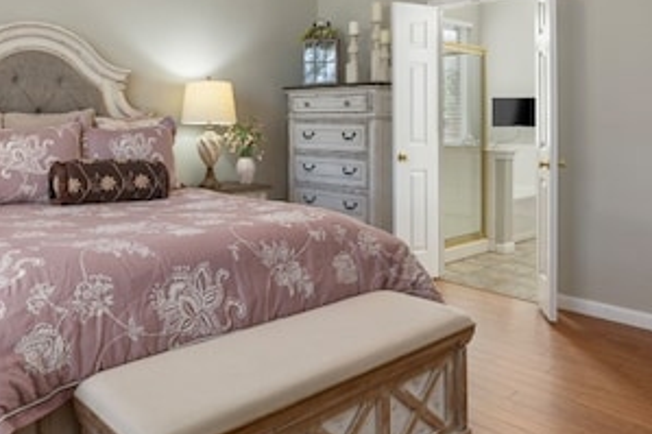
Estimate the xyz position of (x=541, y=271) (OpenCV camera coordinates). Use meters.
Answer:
(1.31, 0.30, 3.86)

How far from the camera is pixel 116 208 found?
9.04ft

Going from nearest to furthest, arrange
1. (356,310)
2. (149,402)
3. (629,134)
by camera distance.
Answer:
1. (149,402)
2. (356,310)
3. (629,134)

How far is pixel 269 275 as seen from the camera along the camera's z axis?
6.87 feet

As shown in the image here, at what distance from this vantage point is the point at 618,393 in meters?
2.86

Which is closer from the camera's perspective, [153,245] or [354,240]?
[153,245]

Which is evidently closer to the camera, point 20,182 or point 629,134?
point 20,182

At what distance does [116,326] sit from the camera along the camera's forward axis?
1.69 m

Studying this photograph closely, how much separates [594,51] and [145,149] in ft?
9.25

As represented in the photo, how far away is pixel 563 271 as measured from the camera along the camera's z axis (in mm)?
4015

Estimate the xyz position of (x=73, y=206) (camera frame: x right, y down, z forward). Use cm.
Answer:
(-125, -6, 278)

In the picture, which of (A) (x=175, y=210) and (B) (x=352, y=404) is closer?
(B) (x=352, y=404)

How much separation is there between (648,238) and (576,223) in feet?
1.31

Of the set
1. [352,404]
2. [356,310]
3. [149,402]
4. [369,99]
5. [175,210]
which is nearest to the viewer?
[149,402]

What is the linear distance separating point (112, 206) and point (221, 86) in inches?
65.0

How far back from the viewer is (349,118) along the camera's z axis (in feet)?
14.4

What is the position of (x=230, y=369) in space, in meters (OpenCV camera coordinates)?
(-0.27, 0.40, 1.63)

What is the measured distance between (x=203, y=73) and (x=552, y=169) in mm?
2608

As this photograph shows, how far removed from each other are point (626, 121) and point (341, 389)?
2775 millimetres

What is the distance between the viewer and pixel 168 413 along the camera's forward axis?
55.0 inches

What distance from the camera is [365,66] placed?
500 centimetres

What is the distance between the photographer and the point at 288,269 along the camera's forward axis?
85.0 inches

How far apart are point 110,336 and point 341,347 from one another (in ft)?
2.20
